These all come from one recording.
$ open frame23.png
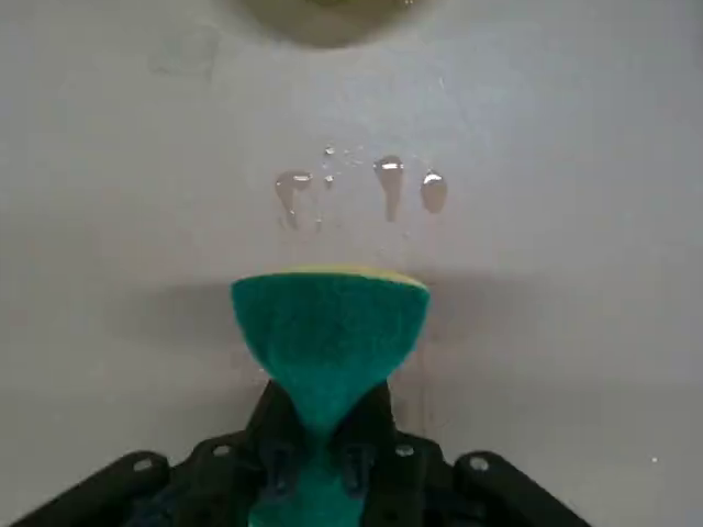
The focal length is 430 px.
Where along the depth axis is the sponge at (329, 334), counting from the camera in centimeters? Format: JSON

{"result_cm": 12.5}

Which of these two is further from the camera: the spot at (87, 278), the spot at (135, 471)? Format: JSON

{"result": "spot at (87, 278)"}

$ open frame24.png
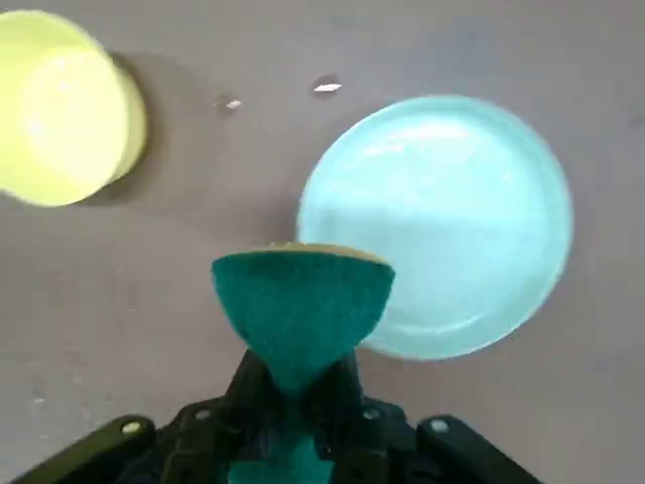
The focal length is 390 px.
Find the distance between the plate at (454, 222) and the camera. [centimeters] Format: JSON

{"result_cm": 28.2}

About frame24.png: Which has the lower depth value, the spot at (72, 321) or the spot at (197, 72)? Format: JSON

{"result": "spot at (197, 72)"}

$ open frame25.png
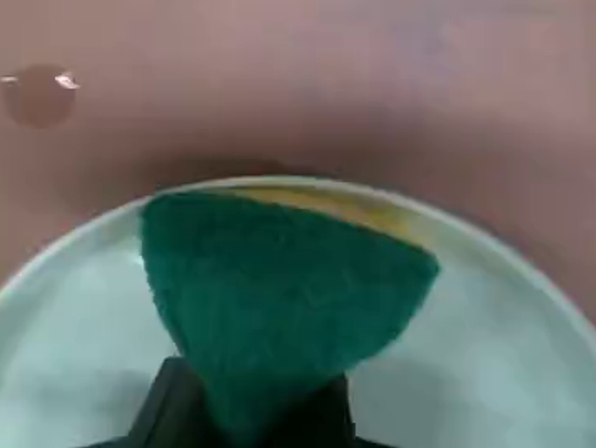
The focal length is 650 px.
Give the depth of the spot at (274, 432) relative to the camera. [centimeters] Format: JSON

{"result_cm": 12.0}

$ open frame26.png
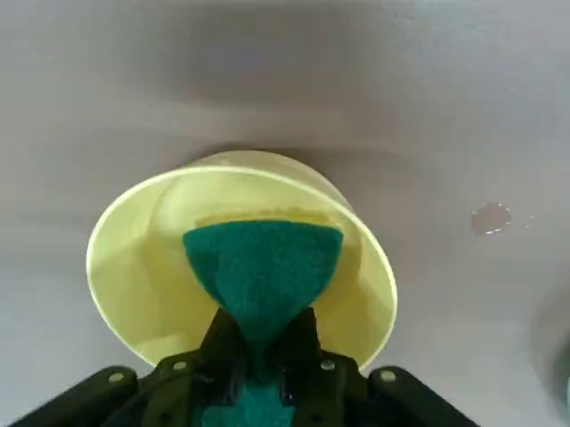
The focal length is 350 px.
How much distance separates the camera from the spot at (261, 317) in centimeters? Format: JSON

{"result_cm": 12.6}

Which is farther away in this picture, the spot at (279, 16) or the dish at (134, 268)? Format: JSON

{"result": "dish at (134, 268)"}

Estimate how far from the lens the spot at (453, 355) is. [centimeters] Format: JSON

{"result_cm": 20.2}

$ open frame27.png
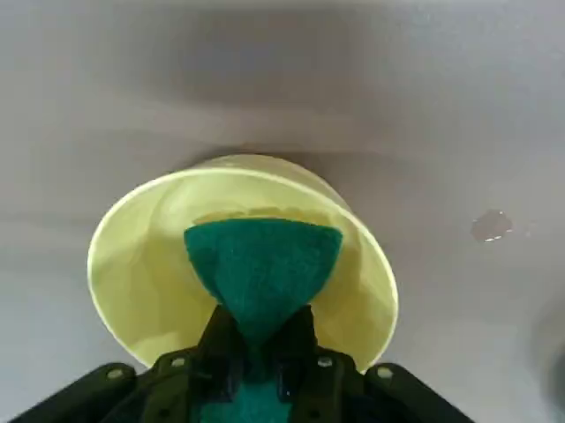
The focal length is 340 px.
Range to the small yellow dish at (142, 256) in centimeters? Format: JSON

{"result_cm": 15.3}

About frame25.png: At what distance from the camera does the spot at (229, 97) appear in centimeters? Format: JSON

{"result_cm": 16.1}

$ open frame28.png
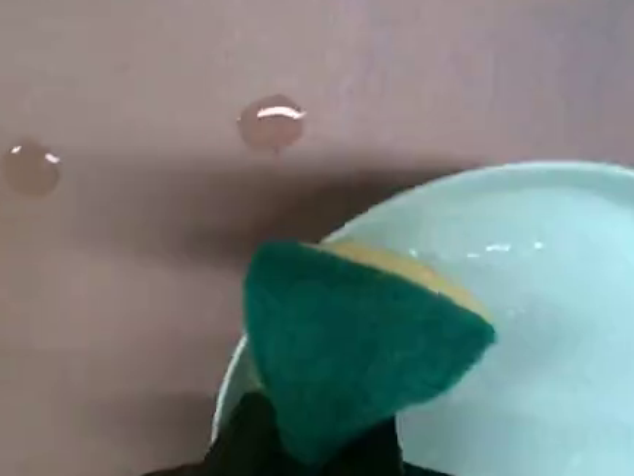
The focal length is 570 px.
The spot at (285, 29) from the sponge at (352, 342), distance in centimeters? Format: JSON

{"result_cm": 9.1}

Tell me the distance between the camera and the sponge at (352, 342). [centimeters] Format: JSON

{"result_cm": 12.6}

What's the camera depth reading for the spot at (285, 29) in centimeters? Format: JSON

{"result_cm": 16.1}

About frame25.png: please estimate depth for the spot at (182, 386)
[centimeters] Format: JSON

{"result_cm": 12.7}

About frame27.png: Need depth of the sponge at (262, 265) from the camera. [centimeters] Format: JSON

{"result_cm": 13.0}

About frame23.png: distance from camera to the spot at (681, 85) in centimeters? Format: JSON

{"result_cm": 18.1}

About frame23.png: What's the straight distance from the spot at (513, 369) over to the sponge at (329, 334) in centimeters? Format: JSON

{"result_cm": 11.7}

